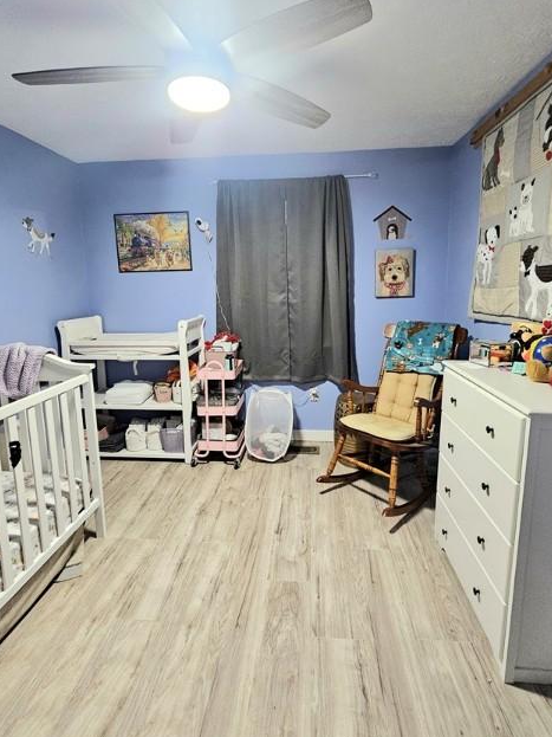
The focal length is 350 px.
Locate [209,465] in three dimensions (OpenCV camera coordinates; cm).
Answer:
(-50, 70, 272)

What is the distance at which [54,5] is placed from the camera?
1139 mm

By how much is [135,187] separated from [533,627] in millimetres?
3368

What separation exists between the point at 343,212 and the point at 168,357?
1697mm

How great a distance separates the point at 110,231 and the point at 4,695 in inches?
107

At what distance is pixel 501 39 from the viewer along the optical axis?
4.38ft

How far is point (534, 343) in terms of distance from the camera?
4.73 ft

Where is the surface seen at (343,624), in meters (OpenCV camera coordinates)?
(0.26, 0.98, 1.48)

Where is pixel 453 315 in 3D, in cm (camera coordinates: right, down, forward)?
(132, -41, 261)

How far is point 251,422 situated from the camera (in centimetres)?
276

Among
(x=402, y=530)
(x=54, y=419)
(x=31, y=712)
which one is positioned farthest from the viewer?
(x=402, y=530)

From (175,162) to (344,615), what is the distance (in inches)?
120

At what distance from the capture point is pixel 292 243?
267 centimetres

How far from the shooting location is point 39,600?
161cm

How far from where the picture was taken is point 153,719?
3.89 ft

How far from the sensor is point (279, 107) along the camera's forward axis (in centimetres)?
144

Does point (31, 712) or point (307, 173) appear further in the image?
point (307, 173)

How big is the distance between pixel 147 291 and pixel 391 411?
2.14 metres

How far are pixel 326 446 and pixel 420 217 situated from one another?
1957 mm

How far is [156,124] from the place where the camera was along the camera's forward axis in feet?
6.72

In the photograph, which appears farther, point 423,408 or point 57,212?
point 57,212

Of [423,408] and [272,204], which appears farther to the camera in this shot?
[272,204]

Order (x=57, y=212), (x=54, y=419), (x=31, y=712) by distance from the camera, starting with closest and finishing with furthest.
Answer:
(x=31, y=712)
(x=54, y=419)
(x=57, y=212)
